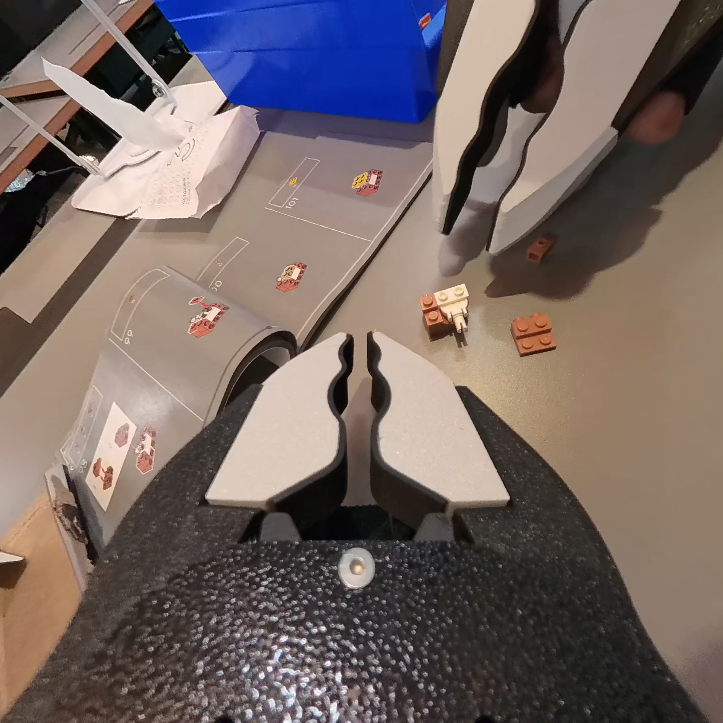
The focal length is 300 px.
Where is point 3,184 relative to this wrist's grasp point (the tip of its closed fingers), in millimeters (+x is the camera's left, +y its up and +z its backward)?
(1208, 586, -882)

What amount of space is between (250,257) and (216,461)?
19.8cm

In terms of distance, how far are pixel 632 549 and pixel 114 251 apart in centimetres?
44.7

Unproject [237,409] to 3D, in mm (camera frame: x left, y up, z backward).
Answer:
(35, -13, -85)

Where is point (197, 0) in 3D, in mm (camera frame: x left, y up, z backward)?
(137, 300, -252)

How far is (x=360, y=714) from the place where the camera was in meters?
0.036

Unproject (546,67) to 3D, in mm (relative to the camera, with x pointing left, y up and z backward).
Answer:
(-87, 139, -143)

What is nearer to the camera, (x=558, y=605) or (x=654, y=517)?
(x=558, y=605)

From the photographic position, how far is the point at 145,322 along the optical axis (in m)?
0.189

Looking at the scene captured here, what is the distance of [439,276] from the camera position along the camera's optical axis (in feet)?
0.592

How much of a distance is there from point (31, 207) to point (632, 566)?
6.132 ft

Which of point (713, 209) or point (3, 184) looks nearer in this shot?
point (713, 209)

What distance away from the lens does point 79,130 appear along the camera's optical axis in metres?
1.361

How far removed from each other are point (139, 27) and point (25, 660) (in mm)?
2054

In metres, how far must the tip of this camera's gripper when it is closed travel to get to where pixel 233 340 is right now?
0.068

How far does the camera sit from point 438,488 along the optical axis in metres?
0.065

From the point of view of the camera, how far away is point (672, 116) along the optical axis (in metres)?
0.114

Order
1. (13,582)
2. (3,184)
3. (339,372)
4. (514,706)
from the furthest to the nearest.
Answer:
(3,184), (13,582), (339,372), (514,706)

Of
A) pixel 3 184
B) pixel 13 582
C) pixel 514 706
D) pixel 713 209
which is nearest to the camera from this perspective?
pixel 514 706

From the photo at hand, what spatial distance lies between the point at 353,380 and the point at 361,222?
0.384 feet

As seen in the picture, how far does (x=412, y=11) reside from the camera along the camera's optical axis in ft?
0.568

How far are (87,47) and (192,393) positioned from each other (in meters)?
1.795

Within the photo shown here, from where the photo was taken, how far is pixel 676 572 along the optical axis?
10.5 cm

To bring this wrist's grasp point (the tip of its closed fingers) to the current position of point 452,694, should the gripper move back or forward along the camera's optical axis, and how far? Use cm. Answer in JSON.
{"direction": "back", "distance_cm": 10.5}

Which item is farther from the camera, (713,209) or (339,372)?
(713,209)

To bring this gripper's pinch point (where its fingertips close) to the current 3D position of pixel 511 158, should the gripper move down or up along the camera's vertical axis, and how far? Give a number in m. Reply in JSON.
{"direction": "up", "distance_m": 0.122}

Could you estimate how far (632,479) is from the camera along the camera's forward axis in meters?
0.118
